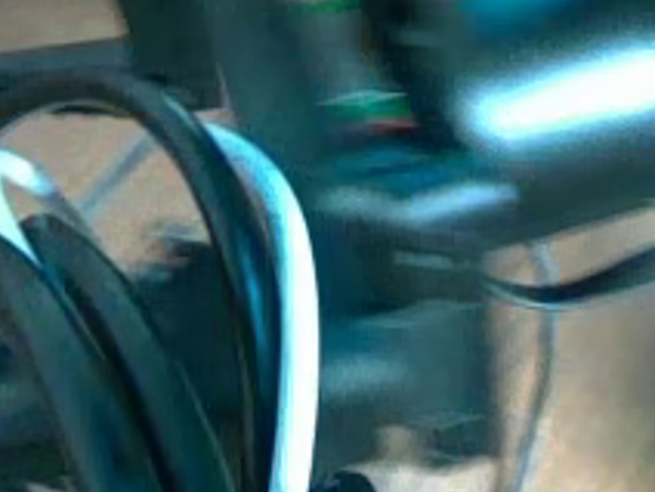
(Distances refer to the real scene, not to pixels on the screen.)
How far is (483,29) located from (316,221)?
4.0cm

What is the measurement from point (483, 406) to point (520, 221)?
2.7 cm

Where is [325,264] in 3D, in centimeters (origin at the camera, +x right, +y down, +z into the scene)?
(0.0, 0.2, 11.6)

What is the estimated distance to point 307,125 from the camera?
12.4 centimetres

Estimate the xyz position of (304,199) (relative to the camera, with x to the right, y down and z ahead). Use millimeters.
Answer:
(-3, -6, 117)

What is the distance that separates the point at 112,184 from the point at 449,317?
0.834 feet

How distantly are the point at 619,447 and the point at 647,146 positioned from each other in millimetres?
326

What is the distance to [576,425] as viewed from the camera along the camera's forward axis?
1.424 feet

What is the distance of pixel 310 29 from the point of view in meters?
0.132

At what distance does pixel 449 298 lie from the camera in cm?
12.3

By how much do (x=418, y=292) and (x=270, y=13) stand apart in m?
0.043

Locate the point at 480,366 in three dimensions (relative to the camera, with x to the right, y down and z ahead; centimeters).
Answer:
(1.9, 1.5, 13.2)

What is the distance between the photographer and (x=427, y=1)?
124 millimetres

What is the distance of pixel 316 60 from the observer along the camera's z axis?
0.424 ft

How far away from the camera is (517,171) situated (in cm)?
14.0

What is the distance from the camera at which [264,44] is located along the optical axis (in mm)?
131

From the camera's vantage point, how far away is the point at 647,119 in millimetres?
140
